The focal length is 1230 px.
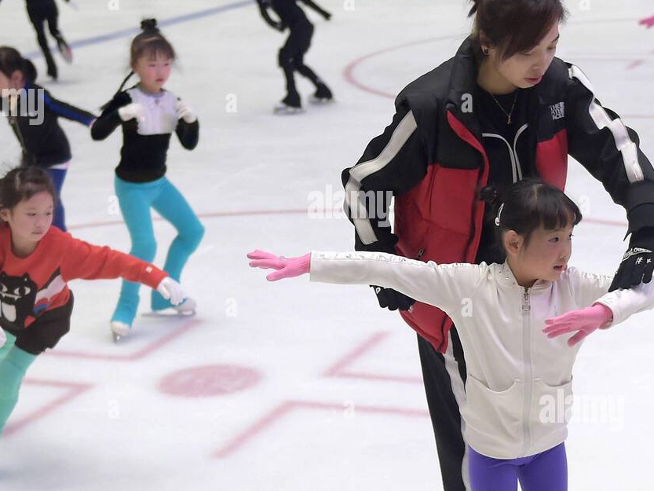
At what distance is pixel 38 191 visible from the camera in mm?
4536

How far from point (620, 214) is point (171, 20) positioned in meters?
11.8

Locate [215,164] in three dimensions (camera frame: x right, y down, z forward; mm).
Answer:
(-897, -651, 9900)

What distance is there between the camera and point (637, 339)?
590 cm

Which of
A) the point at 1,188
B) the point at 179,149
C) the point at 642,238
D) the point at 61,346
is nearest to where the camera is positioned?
the point at 642,238

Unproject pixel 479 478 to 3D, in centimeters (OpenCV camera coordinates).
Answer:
(42, 64, 339)

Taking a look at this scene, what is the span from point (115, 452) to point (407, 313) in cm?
196

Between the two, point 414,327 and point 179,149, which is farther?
point 179,149

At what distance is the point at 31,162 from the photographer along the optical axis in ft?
22.4

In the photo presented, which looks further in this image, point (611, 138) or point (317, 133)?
point (317, 133)

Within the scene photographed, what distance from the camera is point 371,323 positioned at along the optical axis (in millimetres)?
6303

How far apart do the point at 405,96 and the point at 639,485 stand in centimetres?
197

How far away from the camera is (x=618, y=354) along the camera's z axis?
18.8ft

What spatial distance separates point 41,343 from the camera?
4.76 meters

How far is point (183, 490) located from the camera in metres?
4.61

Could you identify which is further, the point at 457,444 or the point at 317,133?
the point at 317,133

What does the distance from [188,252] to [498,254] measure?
136 inches

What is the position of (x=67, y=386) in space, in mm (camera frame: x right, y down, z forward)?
(-1200, 649, 5693)

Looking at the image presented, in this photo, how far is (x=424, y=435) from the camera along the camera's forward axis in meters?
4.98

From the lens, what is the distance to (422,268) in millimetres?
3211

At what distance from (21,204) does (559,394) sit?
2196mm

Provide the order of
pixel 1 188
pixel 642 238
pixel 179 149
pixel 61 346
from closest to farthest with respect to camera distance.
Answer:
pixel 642 238
pixel 1 188
pixel 61 346
pixel 179 149

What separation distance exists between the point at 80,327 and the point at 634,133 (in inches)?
152
